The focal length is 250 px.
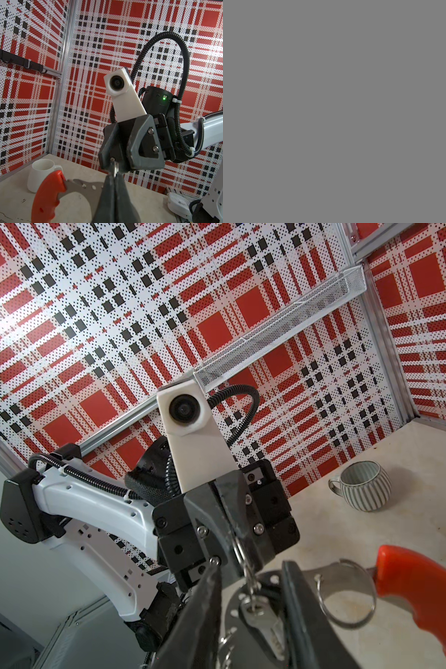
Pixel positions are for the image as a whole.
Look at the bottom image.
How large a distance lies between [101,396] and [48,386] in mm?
122

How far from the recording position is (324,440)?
75.3 centimetres

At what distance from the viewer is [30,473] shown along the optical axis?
0.367m

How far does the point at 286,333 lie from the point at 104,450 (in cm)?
57.2

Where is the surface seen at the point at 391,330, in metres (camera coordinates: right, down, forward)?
(0.462, -0.297, 0.631)

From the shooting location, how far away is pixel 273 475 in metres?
0.211

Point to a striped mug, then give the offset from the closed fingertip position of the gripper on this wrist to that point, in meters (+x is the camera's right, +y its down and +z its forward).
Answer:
(366, 485), offset (0.285, 0.027, 0.386)

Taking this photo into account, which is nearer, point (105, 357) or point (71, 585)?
point (105, 357)

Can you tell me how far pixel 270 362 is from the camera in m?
0.682

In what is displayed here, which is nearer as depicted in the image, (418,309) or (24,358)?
(418,309)

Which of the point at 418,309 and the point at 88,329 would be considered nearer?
the point at 418,309

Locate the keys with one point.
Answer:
[260, 617]

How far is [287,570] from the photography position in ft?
0.278

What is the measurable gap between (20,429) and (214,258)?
0.648 m

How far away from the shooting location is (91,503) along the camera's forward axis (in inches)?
13.45

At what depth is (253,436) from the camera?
74.0 cm

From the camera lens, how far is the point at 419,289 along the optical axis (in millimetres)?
490

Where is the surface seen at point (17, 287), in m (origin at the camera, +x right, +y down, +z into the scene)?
(-0.464, -0.339, 0.621)

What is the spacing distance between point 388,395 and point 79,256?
0.885 metres
